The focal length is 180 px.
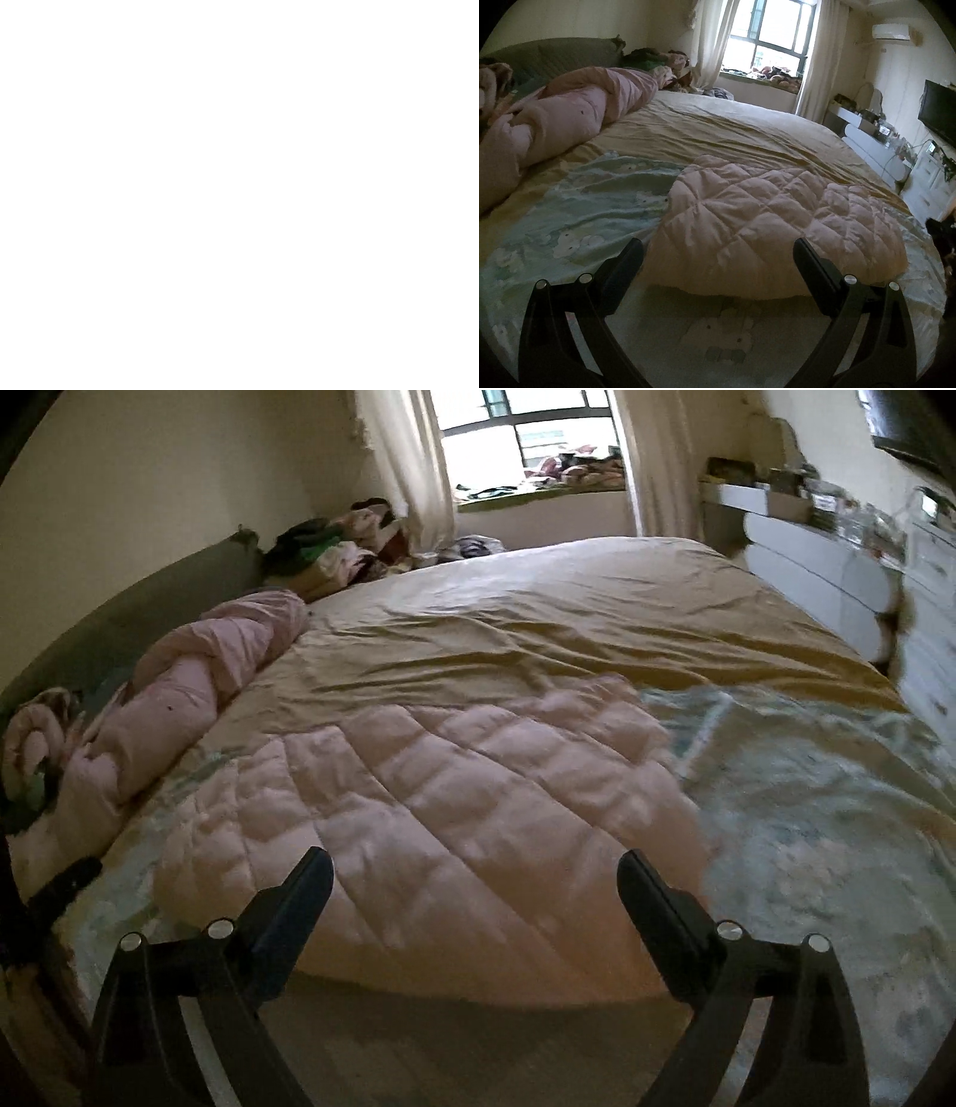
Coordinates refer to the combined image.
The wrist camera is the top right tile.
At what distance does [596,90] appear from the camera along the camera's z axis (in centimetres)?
56.3

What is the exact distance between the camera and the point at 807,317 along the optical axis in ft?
0.714

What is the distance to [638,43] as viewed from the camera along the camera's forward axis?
5.830 ft

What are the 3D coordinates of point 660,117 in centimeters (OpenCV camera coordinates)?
(-29.9, -37.5, 86.9)

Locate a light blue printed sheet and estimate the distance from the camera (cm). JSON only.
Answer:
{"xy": [577, 215], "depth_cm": 32.3}

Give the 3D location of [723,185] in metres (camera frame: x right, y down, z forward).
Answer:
(0.011, -0.009, 0.320)

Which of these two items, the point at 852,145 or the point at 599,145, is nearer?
the point at 599,145

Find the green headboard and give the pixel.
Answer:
(553,57)

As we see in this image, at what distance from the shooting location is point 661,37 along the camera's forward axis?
1.931 m

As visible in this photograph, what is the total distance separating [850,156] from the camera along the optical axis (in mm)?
927

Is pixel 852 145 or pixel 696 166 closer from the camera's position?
pixel 696 166

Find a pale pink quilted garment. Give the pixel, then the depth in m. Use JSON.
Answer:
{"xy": [777, 220], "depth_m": 0.258}

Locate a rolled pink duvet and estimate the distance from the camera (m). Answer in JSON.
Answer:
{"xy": [568, 120], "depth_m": 0.437}

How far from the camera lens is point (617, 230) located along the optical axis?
0.319 m

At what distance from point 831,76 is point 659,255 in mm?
3179

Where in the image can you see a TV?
(938, 110)

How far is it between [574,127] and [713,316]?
0.687m

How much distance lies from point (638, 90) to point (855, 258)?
44.29 inches

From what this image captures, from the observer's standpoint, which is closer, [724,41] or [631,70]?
[631,70]

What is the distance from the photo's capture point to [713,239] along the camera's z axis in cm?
22.7

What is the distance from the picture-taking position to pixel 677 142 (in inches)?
25.80

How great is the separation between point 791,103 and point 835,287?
9.934ft
